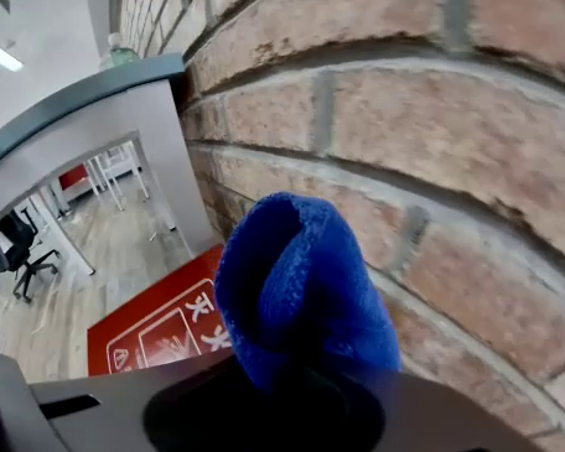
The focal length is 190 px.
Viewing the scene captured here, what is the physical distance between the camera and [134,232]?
4.438ft

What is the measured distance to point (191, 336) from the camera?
12.1 cm

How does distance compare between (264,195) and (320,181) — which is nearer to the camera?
(320,181)

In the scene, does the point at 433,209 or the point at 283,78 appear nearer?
the point at 433,209

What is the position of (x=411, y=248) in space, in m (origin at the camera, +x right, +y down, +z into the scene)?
(0.069, 0.010, 0.089)

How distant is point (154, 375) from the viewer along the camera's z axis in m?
0.049

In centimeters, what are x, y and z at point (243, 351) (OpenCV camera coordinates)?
(-1.5, 4.9, 6.2)

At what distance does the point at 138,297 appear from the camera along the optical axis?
0.155 metres

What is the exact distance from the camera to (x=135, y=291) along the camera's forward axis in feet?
2.715

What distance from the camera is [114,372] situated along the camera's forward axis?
9.3 centimetres

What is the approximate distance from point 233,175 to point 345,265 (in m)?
0.184

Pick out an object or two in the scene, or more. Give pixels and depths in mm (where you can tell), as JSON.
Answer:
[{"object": "brick wall", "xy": [464, 119]}, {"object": "fluffy blue cloth", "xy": [294, 285], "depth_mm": 62}]

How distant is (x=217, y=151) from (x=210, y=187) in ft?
0.305

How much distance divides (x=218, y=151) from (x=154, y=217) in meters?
1.704

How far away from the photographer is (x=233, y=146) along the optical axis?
0.613ft

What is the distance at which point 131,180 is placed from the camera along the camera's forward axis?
111.74 inches

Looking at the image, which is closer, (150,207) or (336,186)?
(336,186)

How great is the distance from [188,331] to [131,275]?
1.196 m
